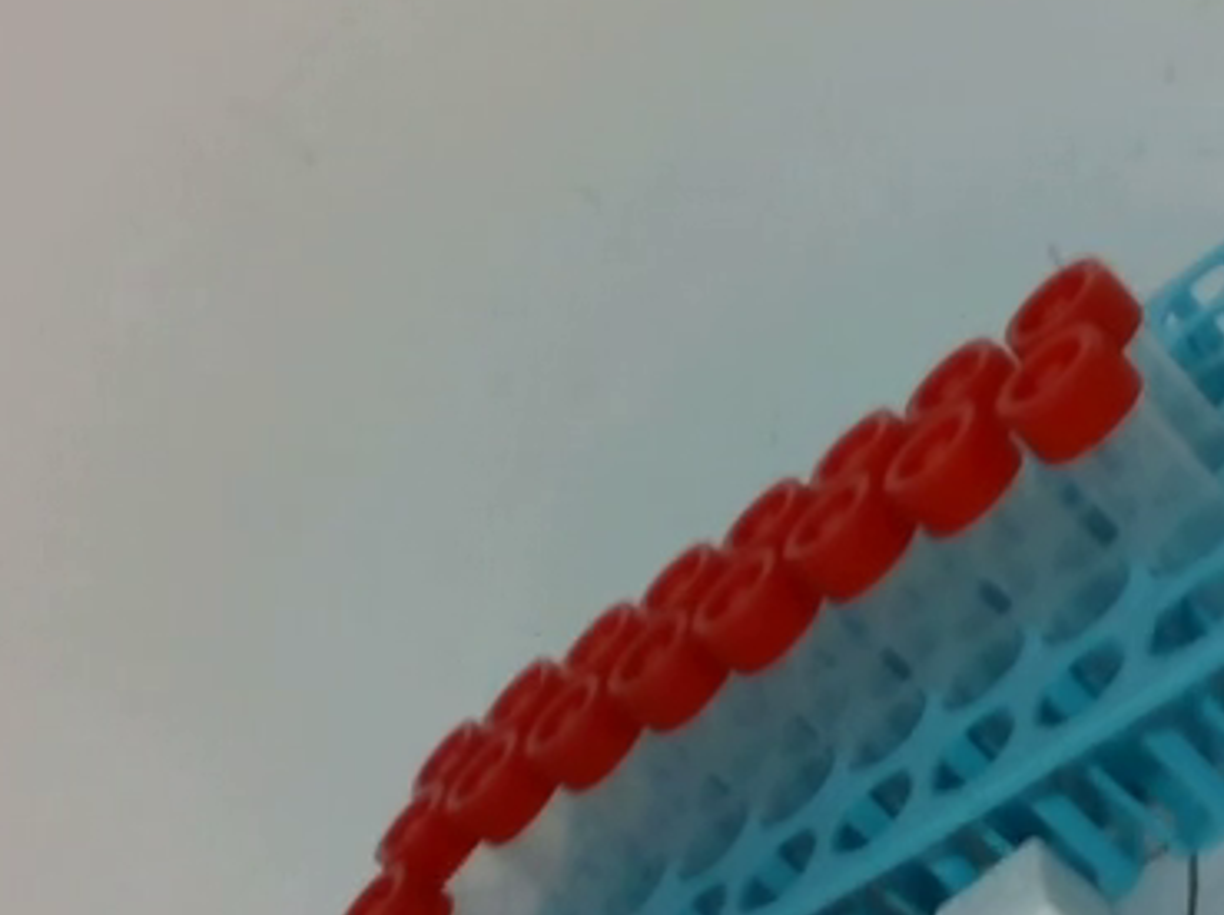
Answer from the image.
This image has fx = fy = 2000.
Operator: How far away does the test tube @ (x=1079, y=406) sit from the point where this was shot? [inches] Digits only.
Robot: 16.3
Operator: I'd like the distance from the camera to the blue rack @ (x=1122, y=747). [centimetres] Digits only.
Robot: 43.0
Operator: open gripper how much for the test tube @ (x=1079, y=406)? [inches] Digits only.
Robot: 1.0
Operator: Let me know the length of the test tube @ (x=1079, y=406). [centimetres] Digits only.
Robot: 5.7
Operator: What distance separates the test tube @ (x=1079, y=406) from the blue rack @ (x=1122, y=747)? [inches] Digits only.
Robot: 2.9
